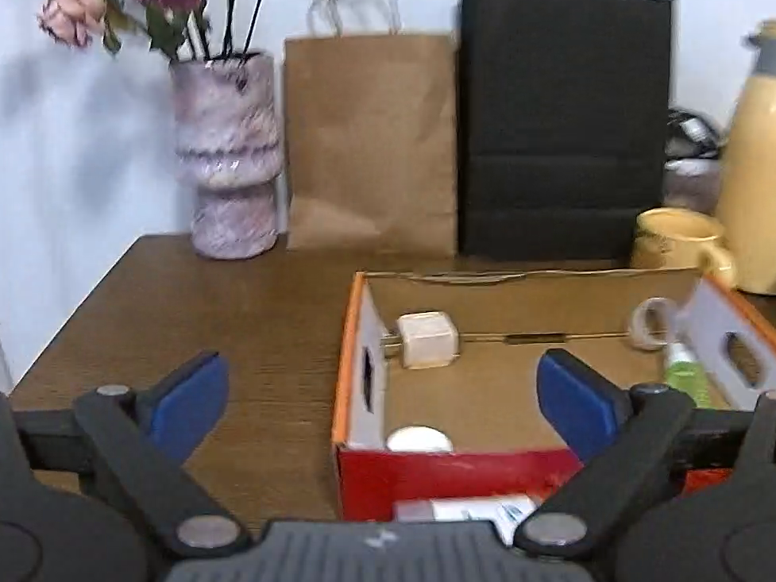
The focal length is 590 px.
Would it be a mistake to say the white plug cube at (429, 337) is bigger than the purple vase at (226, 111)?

yes

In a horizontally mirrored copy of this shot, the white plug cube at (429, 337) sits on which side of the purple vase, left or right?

left

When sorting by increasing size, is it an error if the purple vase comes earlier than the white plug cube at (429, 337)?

yes

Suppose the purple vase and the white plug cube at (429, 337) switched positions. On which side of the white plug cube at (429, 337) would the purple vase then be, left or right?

right

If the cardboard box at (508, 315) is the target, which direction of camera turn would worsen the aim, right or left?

left

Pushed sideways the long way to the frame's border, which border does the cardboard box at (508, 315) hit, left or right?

left

